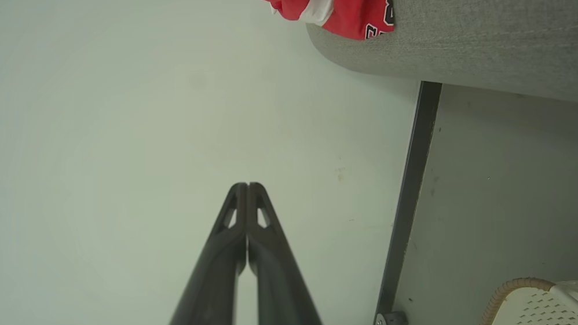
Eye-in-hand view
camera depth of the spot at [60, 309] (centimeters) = 62.6
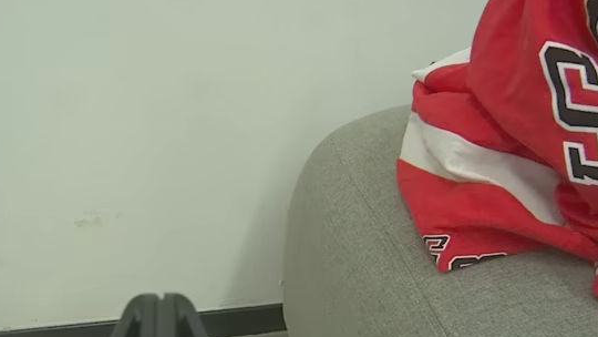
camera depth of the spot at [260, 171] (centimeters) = 65.4
